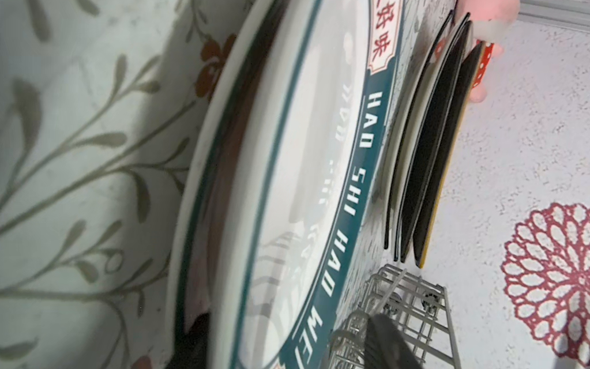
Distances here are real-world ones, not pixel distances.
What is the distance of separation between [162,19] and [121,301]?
6.3 cm

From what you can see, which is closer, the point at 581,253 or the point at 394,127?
the point at 394,127

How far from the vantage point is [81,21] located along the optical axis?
0.063 m

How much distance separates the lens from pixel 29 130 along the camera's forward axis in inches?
2.47

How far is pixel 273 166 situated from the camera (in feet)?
0.231

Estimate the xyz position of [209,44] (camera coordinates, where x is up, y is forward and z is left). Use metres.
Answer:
(0.033, 0.093, 0.021)

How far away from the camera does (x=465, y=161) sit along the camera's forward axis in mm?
659

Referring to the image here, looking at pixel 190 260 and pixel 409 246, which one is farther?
pixel 409 246

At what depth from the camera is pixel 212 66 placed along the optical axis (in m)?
0.096

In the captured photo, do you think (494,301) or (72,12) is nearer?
(72,12)

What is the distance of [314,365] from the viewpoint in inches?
6.98

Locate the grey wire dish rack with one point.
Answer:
[405,319]

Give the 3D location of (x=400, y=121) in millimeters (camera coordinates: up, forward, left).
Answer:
(56, 351, -97)

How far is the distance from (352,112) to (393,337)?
4.44 inches

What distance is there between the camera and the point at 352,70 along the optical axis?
0.538ft

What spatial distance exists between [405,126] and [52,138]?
32.0 cm

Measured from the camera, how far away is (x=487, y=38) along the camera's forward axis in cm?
57.1

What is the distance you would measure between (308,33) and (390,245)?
1.009 feet
